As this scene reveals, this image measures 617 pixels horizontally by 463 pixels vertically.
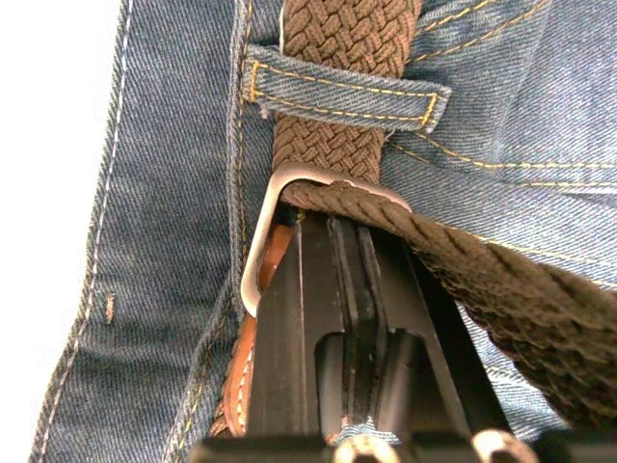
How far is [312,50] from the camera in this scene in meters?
0.09

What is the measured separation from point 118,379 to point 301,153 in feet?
0.26

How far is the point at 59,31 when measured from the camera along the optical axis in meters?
0.10

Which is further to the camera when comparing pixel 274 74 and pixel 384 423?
pixel 274 74

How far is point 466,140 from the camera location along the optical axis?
0.344 ft

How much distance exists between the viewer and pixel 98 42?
0.329 feet

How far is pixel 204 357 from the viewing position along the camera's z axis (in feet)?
0.33

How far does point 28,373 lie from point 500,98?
0.15 meters

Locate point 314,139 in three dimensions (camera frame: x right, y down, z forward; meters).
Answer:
(0.002, -0.023, 0.098)

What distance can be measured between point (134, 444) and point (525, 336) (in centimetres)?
9.9

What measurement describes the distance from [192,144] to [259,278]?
42 mm

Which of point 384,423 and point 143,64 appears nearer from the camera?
point 384,423

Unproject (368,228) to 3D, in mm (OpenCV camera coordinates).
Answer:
(12, 0, 73)

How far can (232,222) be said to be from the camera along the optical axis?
102 mm

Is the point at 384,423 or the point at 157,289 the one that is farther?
the point at 157,289

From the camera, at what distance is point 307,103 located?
9.6 cm

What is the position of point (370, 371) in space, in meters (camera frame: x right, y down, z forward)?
(0.010, 0.024, 0.062)

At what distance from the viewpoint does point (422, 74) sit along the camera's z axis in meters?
0.10

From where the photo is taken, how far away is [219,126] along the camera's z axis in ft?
0.34

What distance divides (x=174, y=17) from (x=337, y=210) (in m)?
0.07

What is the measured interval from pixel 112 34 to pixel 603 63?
5.41 inches
